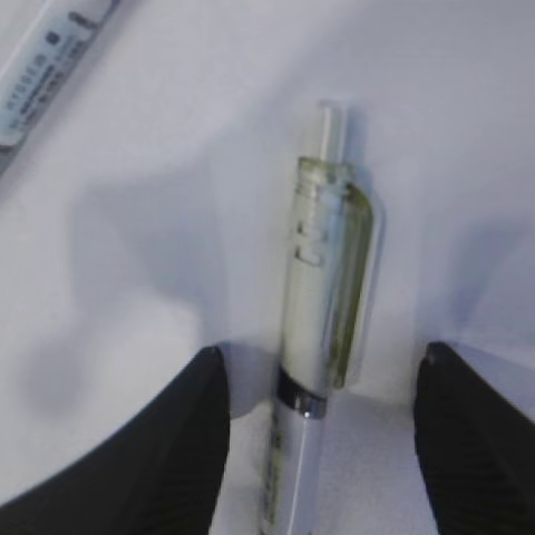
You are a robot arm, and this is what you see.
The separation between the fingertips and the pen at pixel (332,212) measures 1.4 inches.
